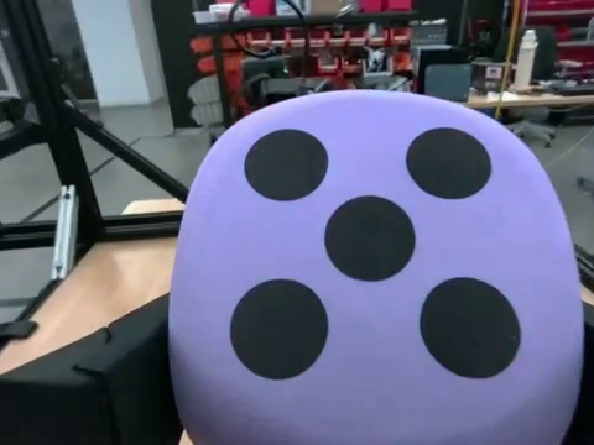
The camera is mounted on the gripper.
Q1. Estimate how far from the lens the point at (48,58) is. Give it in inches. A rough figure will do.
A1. Approximately 23 inches

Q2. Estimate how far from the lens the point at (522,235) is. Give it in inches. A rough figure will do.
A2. Approximately 3 inches

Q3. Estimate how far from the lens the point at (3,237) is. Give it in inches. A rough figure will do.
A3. Approximately 28 inches

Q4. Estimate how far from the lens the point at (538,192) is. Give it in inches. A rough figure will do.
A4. Approximately 3 inches

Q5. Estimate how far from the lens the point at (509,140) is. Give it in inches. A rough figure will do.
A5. Approximately 3 inches

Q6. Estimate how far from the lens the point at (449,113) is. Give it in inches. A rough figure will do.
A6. Approximately 3 inches

